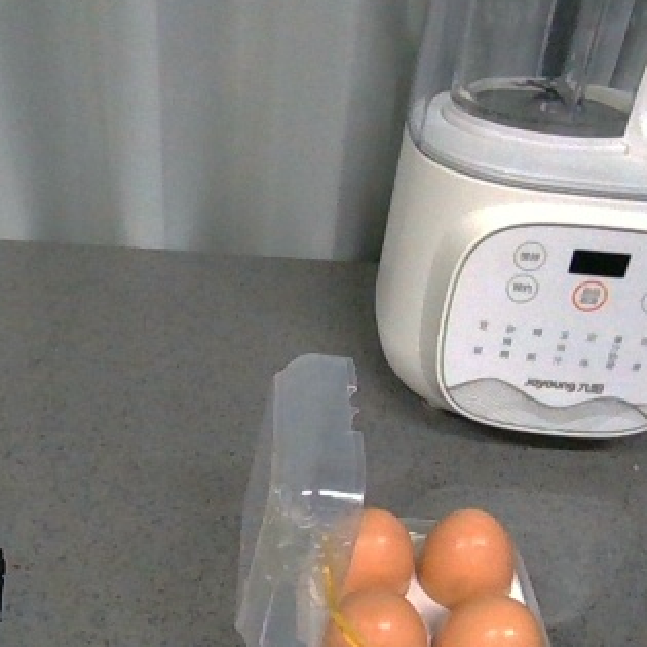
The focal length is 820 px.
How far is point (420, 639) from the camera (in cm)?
31.4
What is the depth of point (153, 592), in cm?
38.9
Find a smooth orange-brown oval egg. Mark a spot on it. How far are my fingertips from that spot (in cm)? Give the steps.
Where the fingertips would meet: at (334, 552), depth ≈ 10.2 cm
Smooth orange-brown oval egg: at (465, 561), depth ≈ 35.0 cm
Forward = object depth - fingertip depth = 35.0 - 10.2 = 24.8 cm
Right of the fingertips ≈ 7.8 cm
Down from the fingertips ≈ 5.6 cm
Total distance = sqrt(forward^2 + right^2 + down^2) = sqrt(24.8^2 + 7.8^2 + 5.6^2) = 26.6 cm
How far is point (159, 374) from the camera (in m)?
0.56
